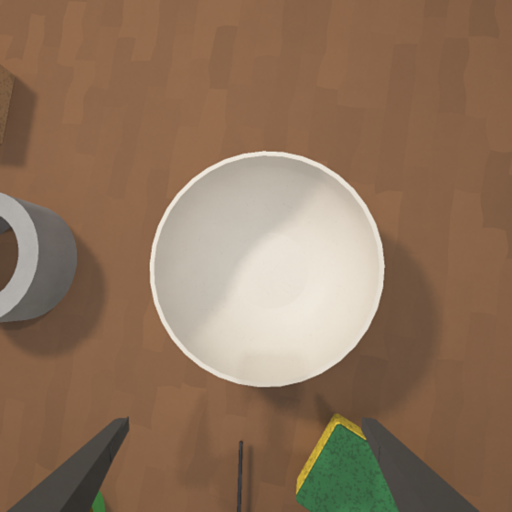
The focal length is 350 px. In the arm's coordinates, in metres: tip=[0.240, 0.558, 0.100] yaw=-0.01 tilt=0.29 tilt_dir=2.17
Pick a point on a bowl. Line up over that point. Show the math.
Bowl: pixel (267, 269)
Going straight down, the gripper lands at: (278, 355)
Gap right in the image ~ -0.011 m
Gap up in the image ~ 0.067 m
Image right, in the arm's axes = (cos(yaw), sin(yaw)) = (cos(-0.01), sin(-0.01)) = (1.000, -0.010)
Image up, in the arm's axes = (-sin(yaw), cos(yaw)) = (0.010, 1.000)
Move = gap right * image right + gap up * image up = -0.011 * (1.000, -0.010) + 0.067 * (0.010, 1.000) = (-0.010, 0.067) m
Goal = tip + move = (0.240, 0.558) + (-0.010, 0.067) = (0.230, 0.625) m
Length of the move = sqrt((-0.010)**2 + 0.067**2) = 0.068 m
Lined up already (within 0.02 m)? 0.068 >= 0.02, so no
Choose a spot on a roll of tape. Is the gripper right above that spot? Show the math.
Roll of tape: pixel (37, 260)
Going straight down, the gripper lands at: (278, 355)
Gap right in the image ~ -0.192 m
Gap up in the image ~ 0.072 m
Image right, in the arm's axes = (cos(yaw), sin(yaw)) = (cos(-0.01), sin(-0.01)) = (1.000, -0.010)
Image up, in the arm's axes = (-sin(yaw), cos(yaw)) = (0.010, 1.000)
Move = gap right * image right + gap up * image up = -0.192 * (1.000, -0.010) + 0.072 * (0.010, 1.000) = (-0.191, 0.074) m
Goal = tip + move = (0.240, 0.558) + (-0.191, 0.074) = (0.049, 0.632) m
Length of the move = sqrt((-0.191)**2 + 0.074**2) = 0.205 m
Lined up (within 0.02 m)? 0.205 >= 0.02, so no
